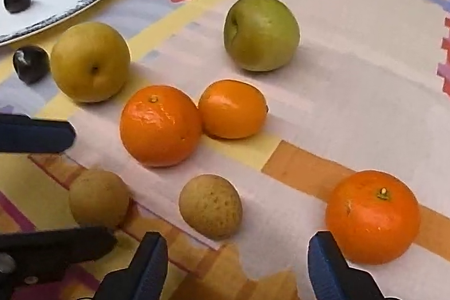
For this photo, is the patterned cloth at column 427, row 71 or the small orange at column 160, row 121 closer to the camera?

The small orange.

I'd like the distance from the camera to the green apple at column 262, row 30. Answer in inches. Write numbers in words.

Eight inches.

